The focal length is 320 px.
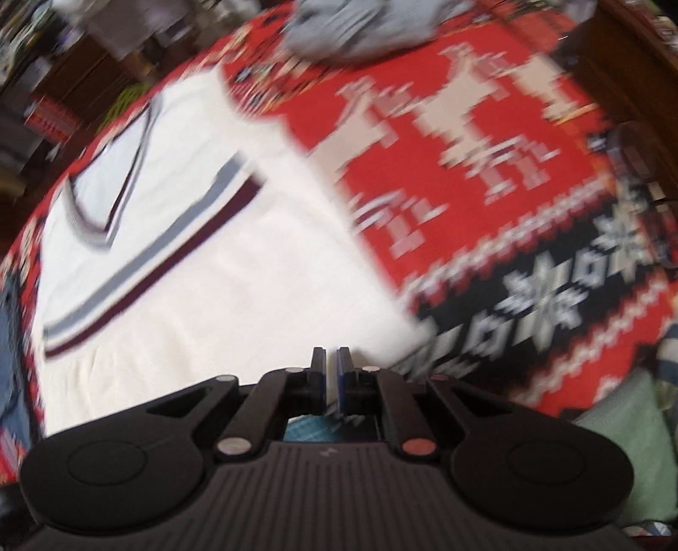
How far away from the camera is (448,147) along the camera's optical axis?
0.212 m

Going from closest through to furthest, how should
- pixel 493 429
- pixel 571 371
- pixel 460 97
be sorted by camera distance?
pixel 493 429, pixel 571 371, pixel 460 97

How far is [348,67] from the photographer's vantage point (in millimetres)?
254

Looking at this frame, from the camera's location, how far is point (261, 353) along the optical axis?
8.08 inches

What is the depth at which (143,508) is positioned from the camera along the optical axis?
34 mm

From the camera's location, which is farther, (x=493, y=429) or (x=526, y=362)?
(x=526, y=362)

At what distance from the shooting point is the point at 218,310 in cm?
22.0

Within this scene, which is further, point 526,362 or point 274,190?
point 274,190

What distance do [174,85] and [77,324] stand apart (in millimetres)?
318

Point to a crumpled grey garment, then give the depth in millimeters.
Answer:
(360, 30), 214 millimeters

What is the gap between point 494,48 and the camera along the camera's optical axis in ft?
0.714

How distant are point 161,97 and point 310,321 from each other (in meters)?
0.356

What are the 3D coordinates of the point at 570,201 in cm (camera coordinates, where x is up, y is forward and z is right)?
(5.9, 17.9, 18.1)

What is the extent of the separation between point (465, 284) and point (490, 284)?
0.68 inches

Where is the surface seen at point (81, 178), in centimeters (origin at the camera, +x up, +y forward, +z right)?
(14.9, 33.4, -36.2)

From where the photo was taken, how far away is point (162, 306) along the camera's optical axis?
0.236m

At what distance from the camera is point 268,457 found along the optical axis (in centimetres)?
5.3

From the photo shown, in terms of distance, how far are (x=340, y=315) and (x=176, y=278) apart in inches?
5.56
